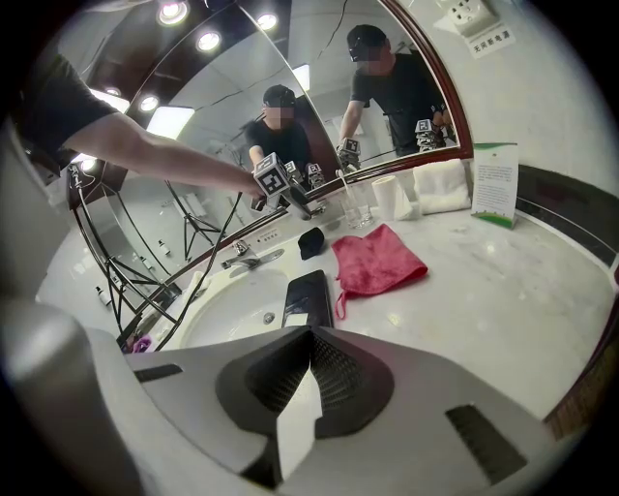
- ok so the surface at x=380, y=329 and the surface at x=259, y=180, which one is further away from the camera in this shot
- the surface at x=259, y=180
- Distance of the surface at x=200, y=333 from the lens? Use mm. A rough figure will do.
- around 375 mm
- Could you estimate how far the surface at x=211, y=135 is from the camera? Use mm. A rough figure will do.
- around 1378 mm
